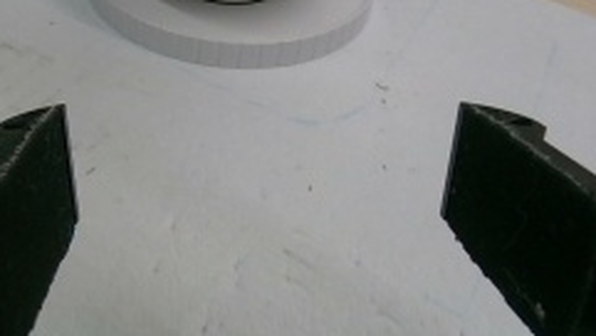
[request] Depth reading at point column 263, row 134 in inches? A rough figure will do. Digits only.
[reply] 9
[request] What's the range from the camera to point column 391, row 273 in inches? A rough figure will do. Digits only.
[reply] 8
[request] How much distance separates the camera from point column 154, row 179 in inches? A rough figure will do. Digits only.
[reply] 8
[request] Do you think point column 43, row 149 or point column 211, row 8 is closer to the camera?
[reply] point column 43, row 149
